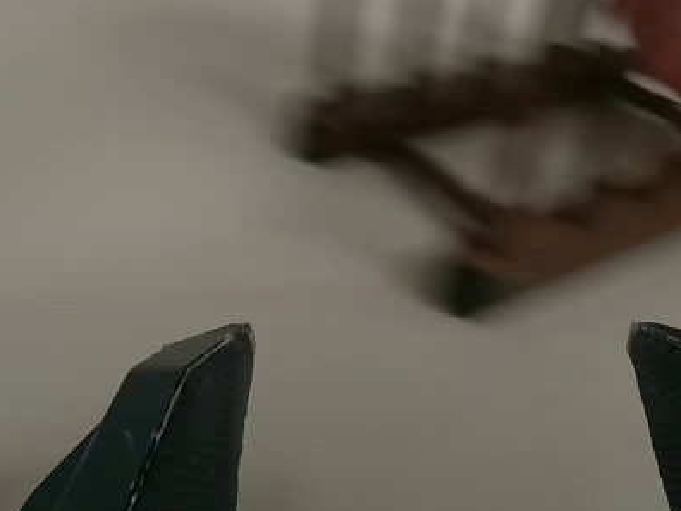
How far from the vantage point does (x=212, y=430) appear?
3.24 inches

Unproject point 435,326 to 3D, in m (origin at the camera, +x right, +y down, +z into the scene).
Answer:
(0.028, 0.021, 0.198)

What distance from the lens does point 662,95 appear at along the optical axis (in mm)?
311

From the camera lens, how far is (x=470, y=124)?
29.6 cm

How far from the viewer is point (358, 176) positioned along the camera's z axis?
0.26 m

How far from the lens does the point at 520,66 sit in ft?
1.03

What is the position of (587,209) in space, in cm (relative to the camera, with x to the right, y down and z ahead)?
(8.2, -1.5, 22.2)

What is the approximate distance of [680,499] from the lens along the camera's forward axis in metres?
0.09

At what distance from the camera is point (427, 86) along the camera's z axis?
28.3 centimetres

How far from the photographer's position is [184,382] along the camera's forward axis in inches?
2.96

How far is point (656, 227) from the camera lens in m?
0.24

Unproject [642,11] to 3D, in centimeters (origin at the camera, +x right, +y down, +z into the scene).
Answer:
(13.4, -10.8, 29.6)
